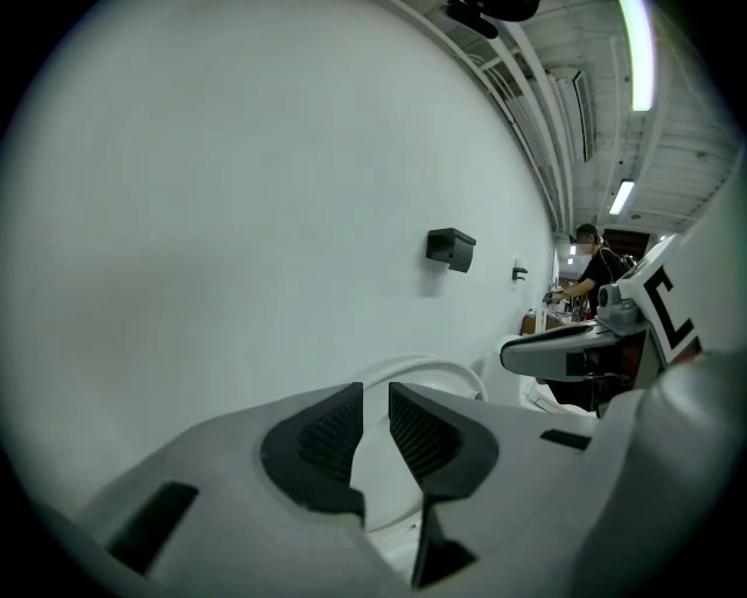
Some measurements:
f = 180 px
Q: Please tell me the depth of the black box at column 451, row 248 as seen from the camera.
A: about 0.535 m
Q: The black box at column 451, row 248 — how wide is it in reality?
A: about 0.114 m
